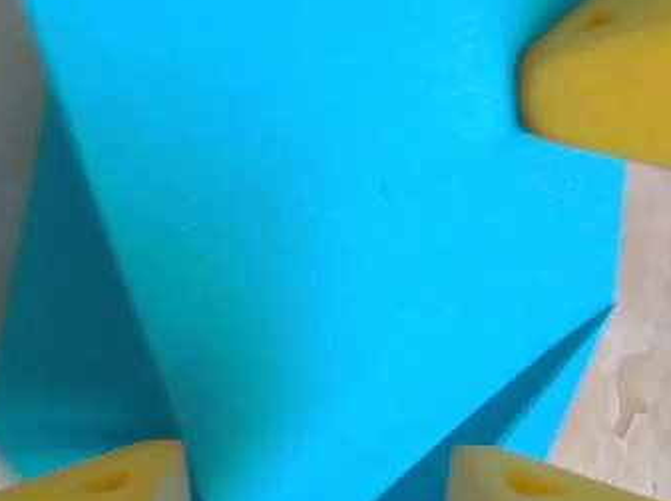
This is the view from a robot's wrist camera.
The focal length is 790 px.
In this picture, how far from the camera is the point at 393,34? 102 mm
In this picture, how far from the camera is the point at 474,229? 128 mm
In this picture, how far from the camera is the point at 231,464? 103 mm
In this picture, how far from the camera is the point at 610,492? 81 mm
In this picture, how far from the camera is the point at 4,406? 123 mm
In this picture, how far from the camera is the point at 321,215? 101 mm
